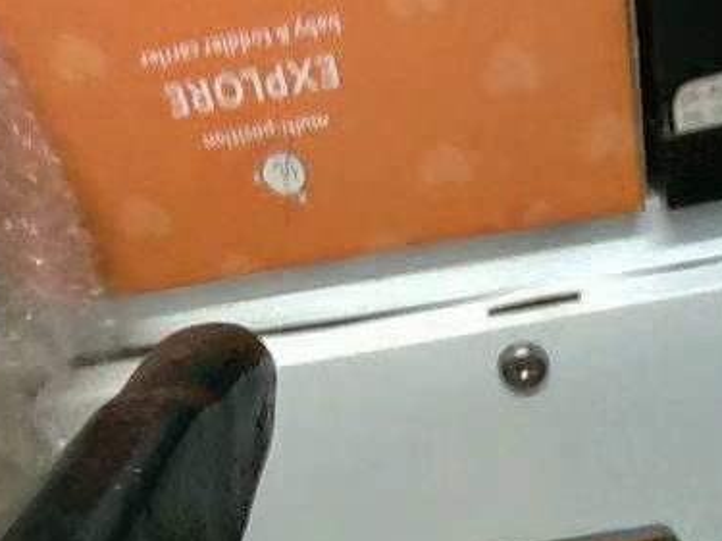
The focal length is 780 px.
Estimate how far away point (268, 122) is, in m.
0.272
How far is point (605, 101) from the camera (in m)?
0.274
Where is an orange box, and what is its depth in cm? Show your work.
Location: (295, 76)
Opposite edges: (41, 119), (628, 22)
Size in pixels = sqrt((628 - 41)^2 + (119 - 22)^2) = 595 px
True size ≈ 20.2 cm
Depth = focal length * true size / size in pixels = 780 * 20.2 / 595 = 26.5 cm
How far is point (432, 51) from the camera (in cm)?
26.4
